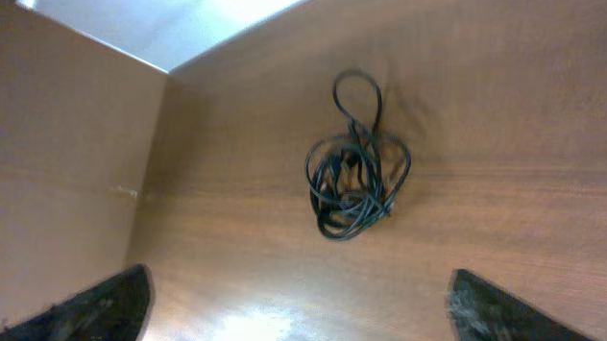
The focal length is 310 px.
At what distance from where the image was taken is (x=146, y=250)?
842 mm

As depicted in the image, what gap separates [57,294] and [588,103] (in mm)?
1101

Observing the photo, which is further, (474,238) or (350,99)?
(350,99)

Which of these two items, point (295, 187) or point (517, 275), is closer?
point (517, 275)

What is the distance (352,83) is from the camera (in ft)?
1.68

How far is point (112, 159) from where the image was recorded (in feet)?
2.99

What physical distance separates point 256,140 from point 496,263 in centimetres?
46.4

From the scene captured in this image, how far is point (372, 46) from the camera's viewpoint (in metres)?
0.51

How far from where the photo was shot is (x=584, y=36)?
0.32 metres

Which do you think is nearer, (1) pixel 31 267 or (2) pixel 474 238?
(2) pixel 474 238

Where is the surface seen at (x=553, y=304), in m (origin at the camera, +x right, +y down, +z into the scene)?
(0.232, 0.124, 0.287)

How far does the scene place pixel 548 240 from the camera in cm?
30.0

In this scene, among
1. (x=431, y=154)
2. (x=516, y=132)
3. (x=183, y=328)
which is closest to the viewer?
(x=516, y=132)

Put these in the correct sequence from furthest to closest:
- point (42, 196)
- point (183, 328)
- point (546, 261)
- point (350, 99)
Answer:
1. point (42, 196)
2. point (183, 328)
3. point (350, 99)
4. point (546, 261)

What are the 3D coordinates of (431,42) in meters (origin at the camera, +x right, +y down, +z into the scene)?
(0.181, -0.180, 0.436)

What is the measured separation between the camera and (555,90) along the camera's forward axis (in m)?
0.33

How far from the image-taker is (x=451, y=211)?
36.4 centimetres

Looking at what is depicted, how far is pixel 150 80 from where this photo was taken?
1.02 m

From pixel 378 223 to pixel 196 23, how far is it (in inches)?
26.91

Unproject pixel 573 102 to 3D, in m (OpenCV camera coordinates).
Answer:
(0.275, -0.069, 0.314)

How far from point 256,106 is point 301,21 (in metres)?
0.20

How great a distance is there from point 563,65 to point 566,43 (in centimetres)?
2.6

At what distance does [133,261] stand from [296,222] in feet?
2.03
